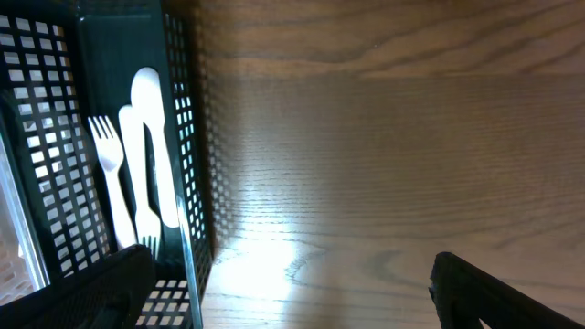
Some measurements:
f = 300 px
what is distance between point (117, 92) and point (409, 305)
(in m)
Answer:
0.381 metres
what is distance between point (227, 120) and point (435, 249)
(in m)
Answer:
0.256 metres
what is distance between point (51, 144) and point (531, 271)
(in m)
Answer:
0.483 metres
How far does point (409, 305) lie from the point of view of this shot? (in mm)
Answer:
336 millimetres
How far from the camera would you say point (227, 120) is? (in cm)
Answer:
28.7 centimetres
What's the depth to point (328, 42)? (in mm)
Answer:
264 millimetres
